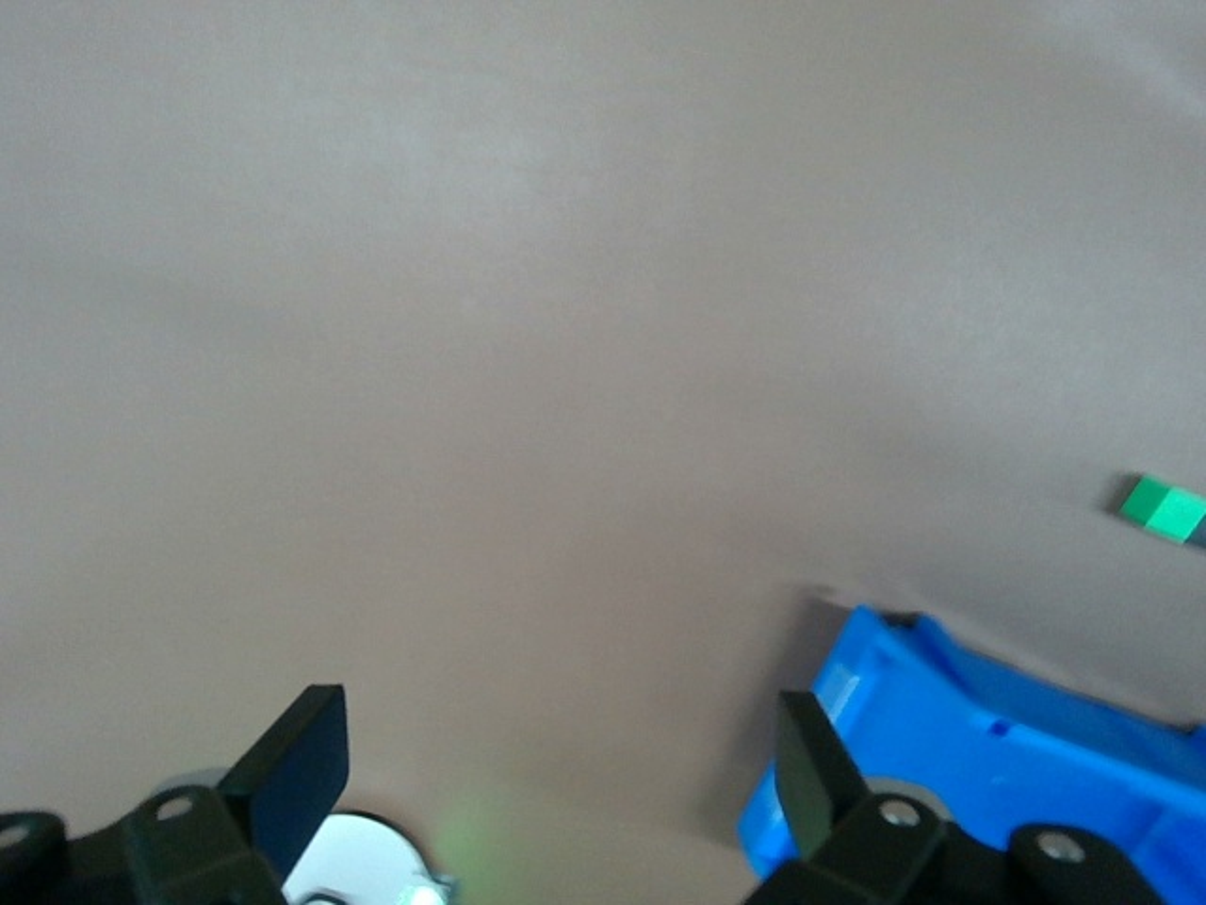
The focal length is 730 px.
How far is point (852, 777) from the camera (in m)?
0.12
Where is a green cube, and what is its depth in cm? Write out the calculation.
Position in the image: (1165, 510)
Endpoints: (1154, 533), (1173, 487)
Size in pixels = √((1173 − 1154)² + (533 − 487)²) = 50 px
True size ≈ 3.8 cm
Distance = focal length × true size ÷ size in pixels = 730 × 3.8 ÷ 50 = 55.5 cm
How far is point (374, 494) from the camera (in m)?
0.64
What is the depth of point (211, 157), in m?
0.58
